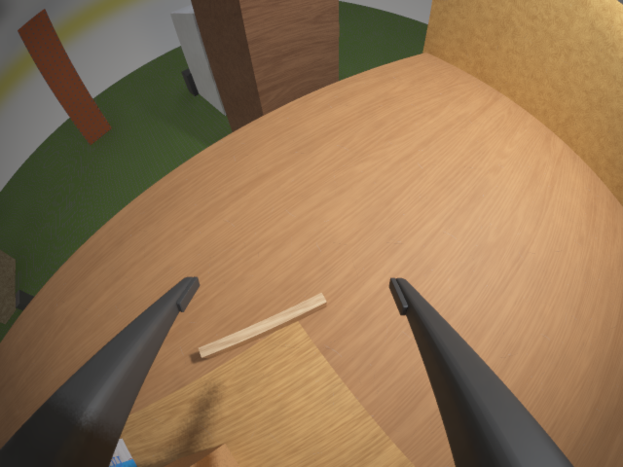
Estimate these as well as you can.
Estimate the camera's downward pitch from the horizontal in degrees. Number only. 61
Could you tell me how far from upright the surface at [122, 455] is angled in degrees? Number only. 0
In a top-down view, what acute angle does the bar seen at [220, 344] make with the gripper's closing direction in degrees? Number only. 26
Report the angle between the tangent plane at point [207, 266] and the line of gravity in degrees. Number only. 90
